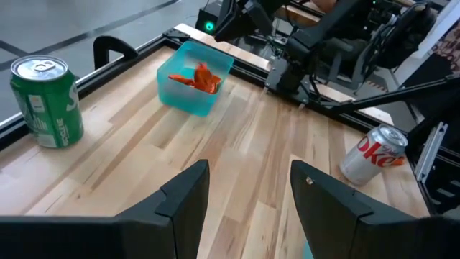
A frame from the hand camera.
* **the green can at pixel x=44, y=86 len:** 13 cm
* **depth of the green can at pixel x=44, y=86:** 27 cm
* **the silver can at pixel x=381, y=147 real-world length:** 13 cm
